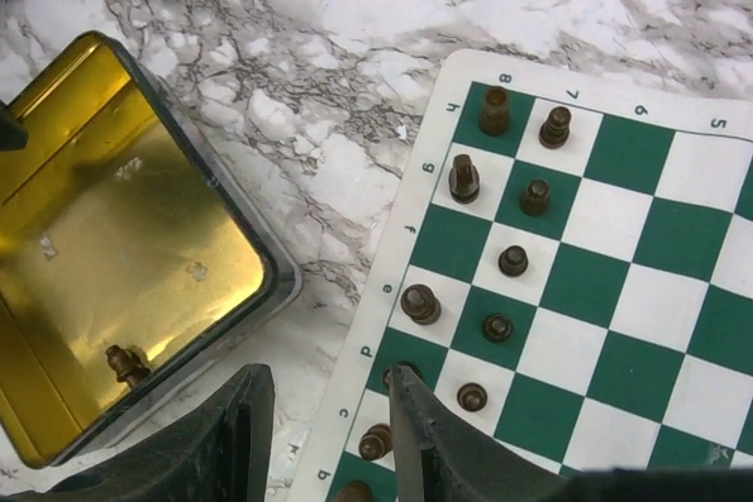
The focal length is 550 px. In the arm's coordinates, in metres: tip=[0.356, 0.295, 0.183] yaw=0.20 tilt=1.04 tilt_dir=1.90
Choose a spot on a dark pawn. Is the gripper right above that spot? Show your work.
Dark pawn: pixel (556, 127)
Spot straight below the gripper: (404, 384)
Error right in the picture ≈ 0.085 m
Error up in the picture ≈ 0.129 m
Picture right, in the arm's axes = (cos(yaw), sin(yaw)) = (cos(0.20), sin(0.20)) = (0.980, 0.199)
Picture up, in the arm's axes = (-sin(yaw), cos(yaw)) = (-0.199, 0.980)
Move = error right × picture right + error up × picture up = 0.085 × (0.980, 0.199) + 0.129 × (-0.199, 0.980) = (0.058, 0.143) m
Goal = tip + move = (0.356, 0.295) + (0.058, 0.143) = (0.414, 0.438) m
Length of the move = √(0.058² + 0.143²) = 0.154 m
Lined up (within 0.02 m)? 0.154 ≥ 0.02, so no
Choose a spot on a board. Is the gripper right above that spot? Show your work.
Board: pixel (690, 354)
Spot straight below the gripper: (404, 384)
Error right in the picture ≈ 0.145 m
Error up in the picture ≈ 0.012 m
Picture right, in the arm's axes = (cos(yaw), sin(yaw)) = (cos(0.20), sin(0.20)) = (0.980, 0.199)
Picture up, in the arm's axes = (-sin(yaw), cos(yaw)) = (-0.199, 0.980)
Move = error right × picture right + error up × picture up = 0.145 × (0.980, 0.199) + 0.012 × (-0.199, 0.980) = (0.140, 0.041) m
Goal = tip + move = (0.356, 0.295) + (0.140, 0.041) = (0.496, 0.336) m
Length of the move = √(0.140² + 0.041²) = 0.146 m
Lined up (within 0.02 m)? 0.146 ≥ 0.02, so no
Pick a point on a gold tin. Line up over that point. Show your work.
Gold tin: pixel (90, 243)
Spot straight below the gripper: (404, 384)
Error right in the picture ≈ -0.193 m
Error up in the picture ≈ 0.090 m
Picture right, in the arm's axes = (cos(yaw), sin(yaw)) = (cos(0.20), sin(0.20)) = (0.980, 0.199)
Picture up, in the arm's axes = (-sin(yaw), cos(yaw)) = (-0.199, 0.980)
Move = error right × picture right + error up × picture up = -0.193 × (0.980, 0.199) + 0.090 × (-0.199, 0.980) = (-0.207, 0.050) m
Goal = tip + move = (0.356, 0.295) + (-0.207, 0.050) = (0.149, 0.345) m
Length of the move = √((-0.207)² + 0.050²) = 0.213 m
Lined up already (within 0.02 m)? 0.213 ≥ 0.02, so no
